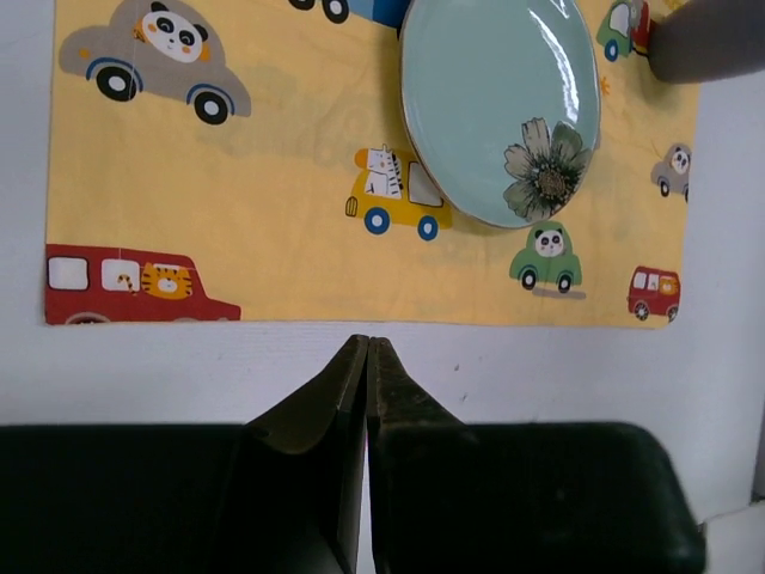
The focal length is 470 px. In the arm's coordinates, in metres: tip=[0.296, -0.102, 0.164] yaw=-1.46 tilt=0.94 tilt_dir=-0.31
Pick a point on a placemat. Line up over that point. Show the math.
Placemat: pixel (237, 176)
Spot straight below the gripper: (252, 307)
Offset right in the image: about -0.009 m
Offset up in the image: about 0.076 m
Image right, in the arm's axes = (cos(yaw), sin(yaw)) = (cos(-1.46), sin(-1.46)) = (0.111, -0.994)
Image up, in the arm's axes = (-sin(yaw), cos(yaw)) = (0.994, 0.111)
Move = offset right * image right + offset up * image up = -0.009 * (0.111, -0.994) + 0.076 * (0.994, 0.111) = (0.075, 0.017) m
New position = tip + move = (0.296, -0.102) + (0.075, 0.017) = (0.371, -0.085) m
Length of the move = sqrt(0.075^2 + 0.017^2) = 0.077 m
Already lined up (within 0.02 m)? 0.077 >= 0.02, so no
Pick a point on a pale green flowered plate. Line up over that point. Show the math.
Pale green flowered plate: pixel (500, 90)
Spot straight below the gripper: (252, 307)
Offset right in the image: about 0.185 m
Offset up in the image: about 0.156 m
Image right, in the arm's axes = (cos(yaw), sin(yaw)) = (cos(-1.46), sin(-1.46)) = (0.111, -0.994)
Image up, in the arm's axes = (-sin(yaw), cos(yaw)) = (0.994, 0.111)
Move = offset right * image right + offset up * image up = 0.185 * (0.111, -0.994) + 0.156 * (0.994, 0.111) = (0.176, -0.167) m
New position = tip + move = (0.296, -0.102) + (0.176, -0.167) = (0.472, -0.269) m
Length of the move = sqrt(0.176^2 + (-0.167)^2) = 0.243 m
Already lined up (within 0.02 m)? 0.243 >= 0.02, so no
